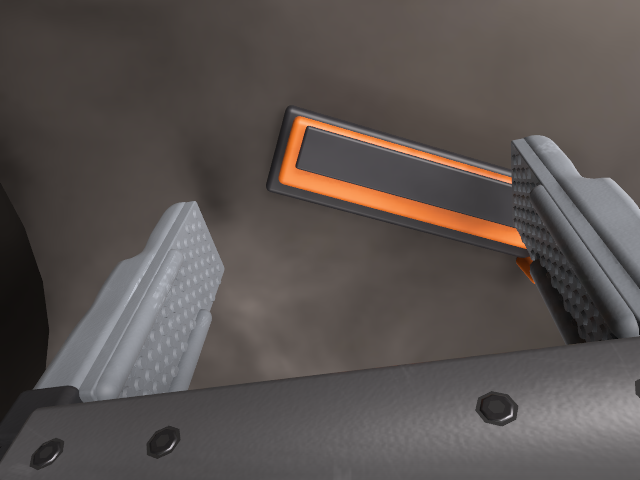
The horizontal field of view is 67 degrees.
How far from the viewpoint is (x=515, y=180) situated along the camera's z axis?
13.9 centimetres

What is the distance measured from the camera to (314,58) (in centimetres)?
15.4

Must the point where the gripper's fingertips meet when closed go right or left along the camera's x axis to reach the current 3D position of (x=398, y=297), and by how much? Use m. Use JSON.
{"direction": "right", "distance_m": 0.021}

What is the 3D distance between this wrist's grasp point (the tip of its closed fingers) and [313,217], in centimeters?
2.8

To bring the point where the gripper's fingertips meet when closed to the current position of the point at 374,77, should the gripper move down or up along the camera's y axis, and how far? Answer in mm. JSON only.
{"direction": "up", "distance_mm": 43}

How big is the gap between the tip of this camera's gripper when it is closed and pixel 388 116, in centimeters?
3.6

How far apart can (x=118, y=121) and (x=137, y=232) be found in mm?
40

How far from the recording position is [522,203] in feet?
0.44

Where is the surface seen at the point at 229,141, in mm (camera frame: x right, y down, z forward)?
(-31, -33, 164)

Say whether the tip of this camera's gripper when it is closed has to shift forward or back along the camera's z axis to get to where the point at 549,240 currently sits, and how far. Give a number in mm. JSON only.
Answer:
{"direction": "back", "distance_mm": 39}

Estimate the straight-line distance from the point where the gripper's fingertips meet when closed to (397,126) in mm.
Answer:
35

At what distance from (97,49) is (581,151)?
0.537ft

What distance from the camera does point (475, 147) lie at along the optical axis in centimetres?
16.8

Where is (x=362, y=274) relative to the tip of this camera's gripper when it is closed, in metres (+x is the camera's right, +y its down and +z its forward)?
(0.006, 0.023, 0.036)

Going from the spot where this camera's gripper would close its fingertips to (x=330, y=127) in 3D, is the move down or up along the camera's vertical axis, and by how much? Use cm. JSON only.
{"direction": "up", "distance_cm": 2.5}

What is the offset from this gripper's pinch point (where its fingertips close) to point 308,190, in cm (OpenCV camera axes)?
(-1.4, -0.7, 0.5)

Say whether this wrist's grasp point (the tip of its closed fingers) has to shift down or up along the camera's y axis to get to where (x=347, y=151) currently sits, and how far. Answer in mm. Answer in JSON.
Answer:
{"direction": "up", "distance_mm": 18}

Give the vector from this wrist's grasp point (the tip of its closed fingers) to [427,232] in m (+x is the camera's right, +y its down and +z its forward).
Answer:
(0.028, 0.007, 0.023)

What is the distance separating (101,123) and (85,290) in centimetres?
6.6

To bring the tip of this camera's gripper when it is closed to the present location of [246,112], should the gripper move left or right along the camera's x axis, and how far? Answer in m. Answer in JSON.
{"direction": "left", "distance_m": 0.035}
